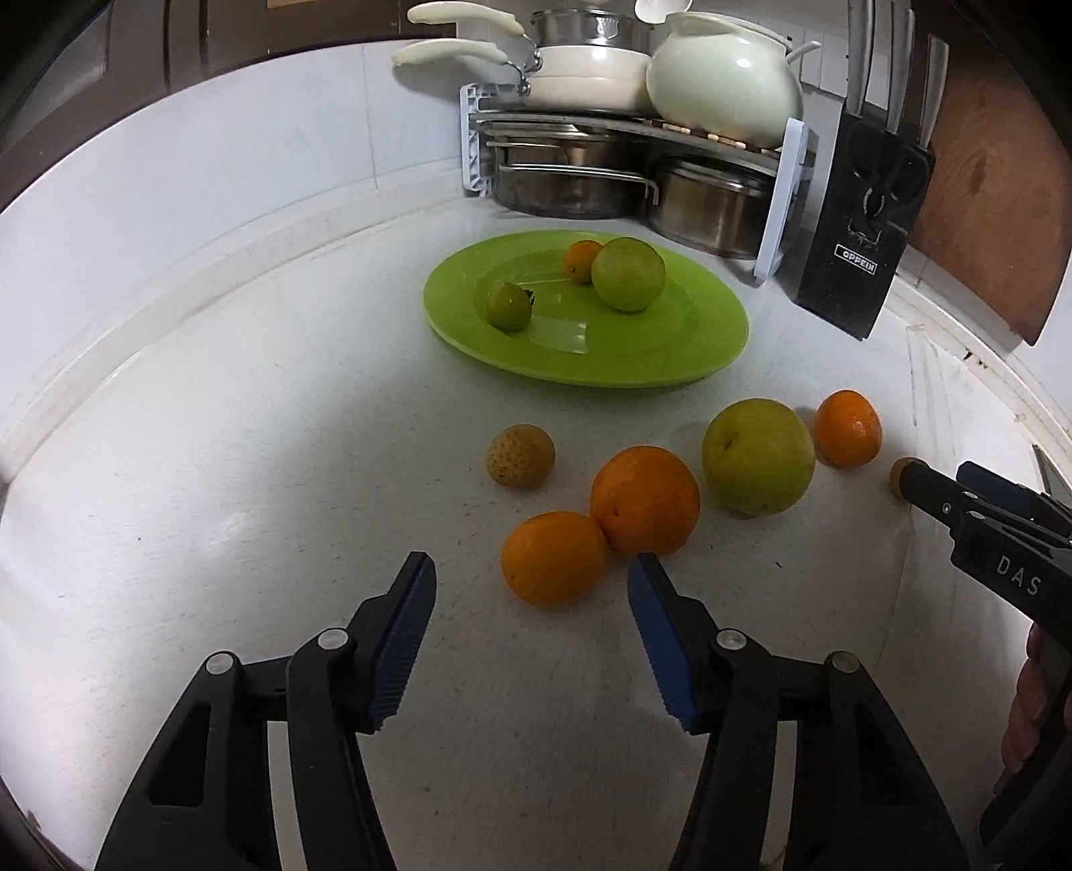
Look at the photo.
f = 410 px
Find the depth of the green plate. Answer in inches. Just the number.
9.5

Say the depth of the small green fruit at [627, 267]. Answer in inches. Just the number.
9.2

how far apart the small brown speckled fruit at [519, 457] and the small green fruit at [627, 267]
Answer in inches. Just the number.
6.0

